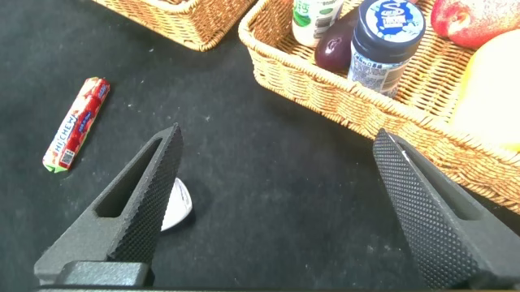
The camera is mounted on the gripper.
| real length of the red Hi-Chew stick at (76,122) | 13 cm |
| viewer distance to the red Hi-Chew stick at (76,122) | 33 cm |
